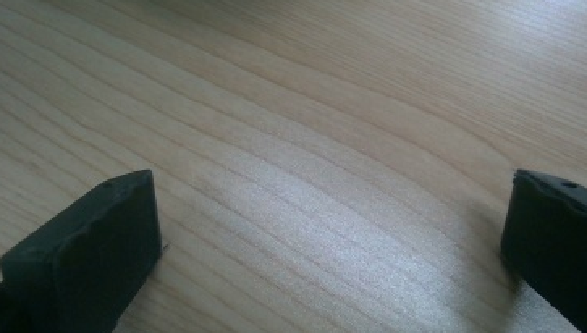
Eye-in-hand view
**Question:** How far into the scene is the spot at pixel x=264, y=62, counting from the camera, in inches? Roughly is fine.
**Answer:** 5in.

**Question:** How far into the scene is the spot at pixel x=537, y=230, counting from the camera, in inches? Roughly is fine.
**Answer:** 3in.

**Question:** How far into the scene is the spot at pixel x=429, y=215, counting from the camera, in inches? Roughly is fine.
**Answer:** 4in.

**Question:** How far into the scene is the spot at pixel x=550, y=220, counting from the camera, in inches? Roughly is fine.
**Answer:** 3in.

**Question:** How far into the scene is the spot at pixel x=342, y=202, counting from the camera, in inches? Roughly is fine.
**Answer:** 4in.

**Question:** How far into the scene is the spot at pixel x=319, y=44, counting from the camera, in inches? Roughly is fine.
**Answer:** 5in.

